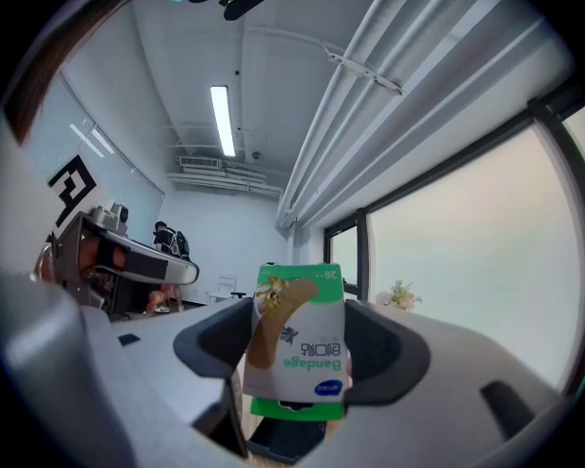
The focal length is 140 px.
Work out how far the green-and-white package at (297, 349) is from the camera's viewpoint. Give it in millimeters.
78 millimeters
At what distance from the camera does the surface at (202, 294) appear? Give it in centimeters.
271.1 centimeters
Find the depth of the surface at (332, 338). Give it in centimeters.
7.9 centimeters
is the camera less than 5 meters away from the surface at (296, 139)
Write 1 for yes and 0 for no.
1
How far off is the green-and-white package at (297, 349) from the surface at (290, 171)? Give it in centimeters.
345.1 centimeters
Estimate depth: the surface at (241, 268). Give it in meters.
2.996 meters
